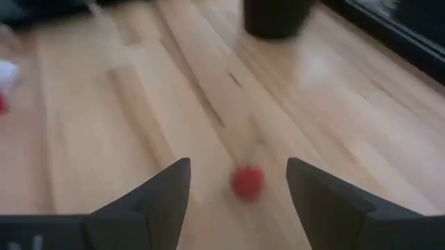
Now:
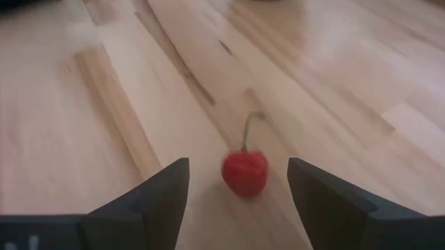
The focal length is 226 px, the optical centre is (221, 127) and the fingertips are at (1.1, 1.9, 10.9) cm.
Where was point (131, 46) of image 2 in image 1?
[157, 69]
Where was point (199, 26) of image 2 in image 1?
[213, 57]
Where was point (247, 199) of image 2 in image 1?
[249, 205]
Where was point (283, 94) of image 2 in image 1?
[278, 123]
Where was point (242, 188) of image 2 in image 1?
[244, 195]
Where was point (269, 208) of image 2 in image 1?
[266, 213]
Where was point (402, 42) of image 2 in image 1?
[371, 92]
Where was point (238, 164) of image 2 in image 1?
[242, 175]
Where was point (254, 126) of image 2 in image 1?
[254, 147]
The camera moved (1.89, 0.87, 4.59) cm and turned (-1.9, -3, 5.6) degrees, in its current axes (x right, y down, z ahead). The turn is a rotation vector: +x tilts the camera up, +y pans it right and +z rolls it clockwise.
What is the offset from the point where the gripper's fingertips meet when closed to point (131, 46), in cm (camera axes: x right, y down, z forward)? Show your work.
Match in image 1: (157, 69)
Lens distortion: small
With the camera's turn undone = (157, 69) rotated by (1.9, 3, -5.6) degrees = (163, 68)
Disparity in x = 163 − 131 = 32 px
Pixels from centre = 163 − 221 = -58 px
Depth = (focal length × move right − pixels from centre × move ahead) / disparity = (226 × 1.89 − (-58) × 4.59) / 32 = (427.14 − (-266.22)) / 32 = 693.36 / 32 = 21.7 cm
Right of the camera = (x − centre x) × depth / focal length = (131 − 221) × 21.7 / 226 = -8.6 cm
Down from the camera = (y − centre y) × depth / focal length = (46 − 127) × 21.7 / 226 = -7.8 cm
From the fingertips = (right, down, depth) − fingertips = (-8.6, -7.8, 21.7) − (1.1, 1.9, 10.9) = (-9.7, -9.7, 10.8) cm
If I closed now, would that point be between the fingertips? no
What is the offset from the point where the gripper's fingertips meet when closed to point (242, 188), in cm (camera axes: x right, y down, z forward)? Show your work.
Match in image 1: (244, 195)
Lens distortion: small
With the camera's turn undone = (244, 195) rotated by (1.9, 3, -5.6) degrees = (262, 184)
Disparity in x = 262 − 242 = 20 px
Pixels from centre = 262 − 221 = 41 px
Depth = (focal length × move right − pixels from centre × move ahead) / disparity = (226 × 1.89 − 41 × 4.59) / 20 = (427.14 − 188.19) / 20 = 238.95 / 20 = 11.9 cm
Right of the camera = (x − centre x) × depth / focal length = (242 − 221) × 11.9 / 226 = 1.1 cm
Down from the camera = (y − centre y) × depth / focal length = (188 − 127) × 11.9 / 226 = 3.2 cm
From the fingertips = (right, down, depth) − fingertips = (1.1, 3.2, 11.9) − (1.1, 1.9, 10.9) = (0.0, 1.3, 1.0) cm
If I closed now, would that point be between the fingertips? maybe
